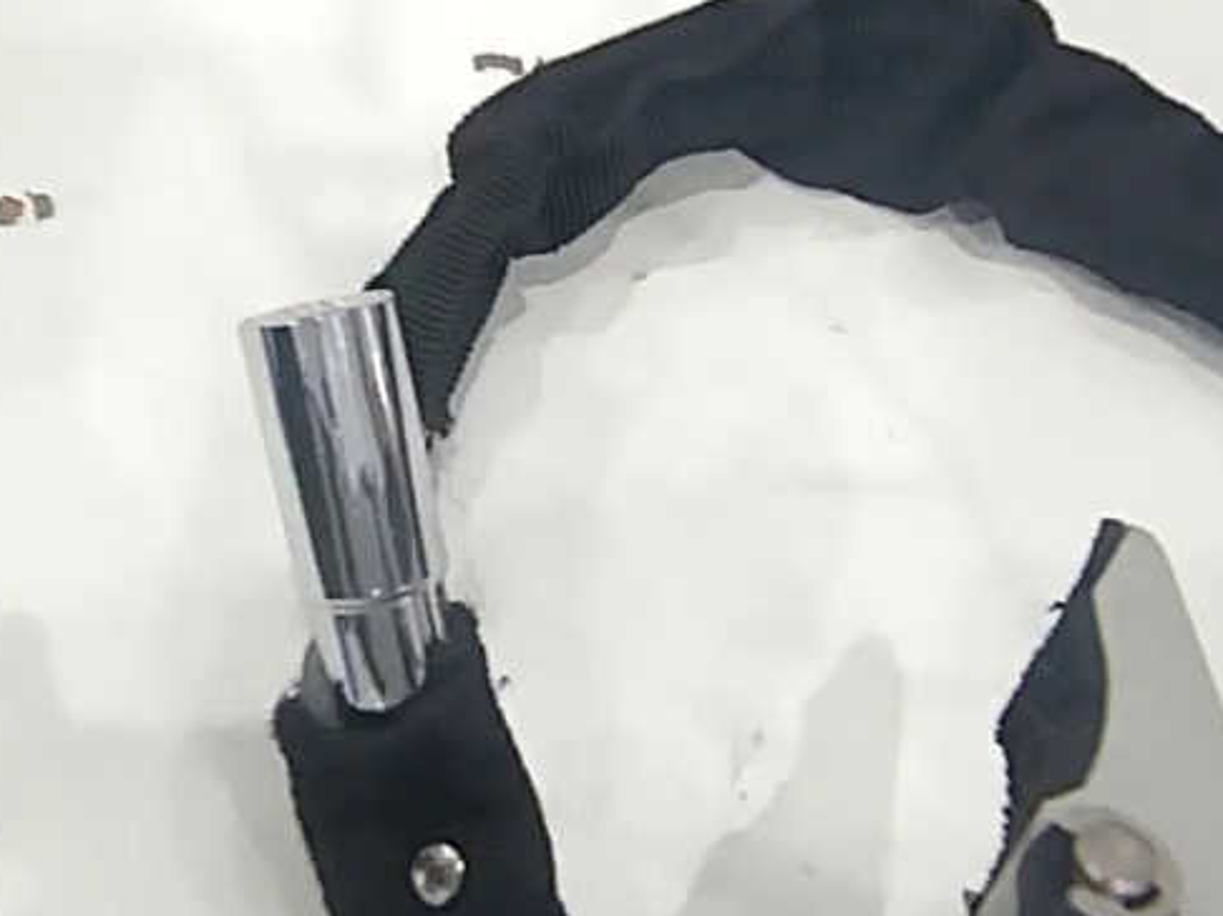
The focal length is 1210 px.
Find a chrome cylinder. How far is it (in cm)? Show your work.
Position in the image: (328, 371)
Edges: (315, 302), (396, 704)
Apparent size = √((396 - 315)² + (704 - 302)²) = 410 px
True size ≈ 4.7 cm
Distance = focal length · true size / apparent size = 1210 · 4.7 / 410 = 13.9 cm
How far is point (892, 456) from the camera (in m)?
0.177
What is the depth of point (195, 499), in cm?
17.3
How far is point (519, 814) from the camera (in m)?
0.146
